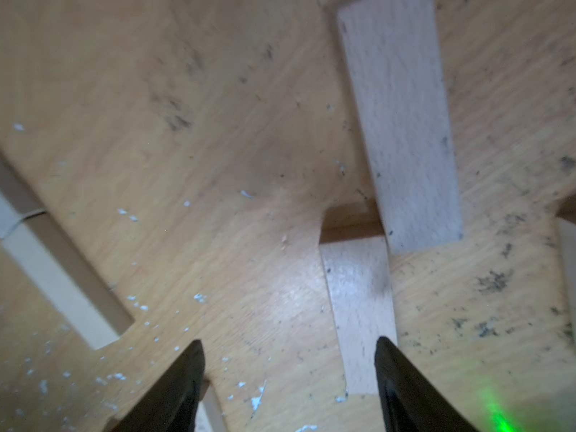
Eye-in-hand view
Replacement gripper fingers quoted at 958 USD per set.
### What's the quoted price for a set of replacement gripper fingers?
958 USD per set

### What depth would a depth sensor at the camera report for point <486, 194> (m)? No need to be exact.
0.10

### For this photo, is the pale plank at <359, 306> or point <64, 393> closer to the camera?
pale plank at <359, 306>

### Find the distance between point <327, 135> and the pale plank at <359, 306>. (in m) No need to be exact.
0.08

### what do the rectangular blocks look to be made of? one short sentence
They look like they're made of wood.

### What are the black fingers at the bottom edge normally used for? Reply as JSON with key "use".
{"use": "gripping and picking up objects"}

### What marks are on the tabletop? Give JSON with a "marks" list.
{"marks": ["dark scuffs", "small white specks"]}

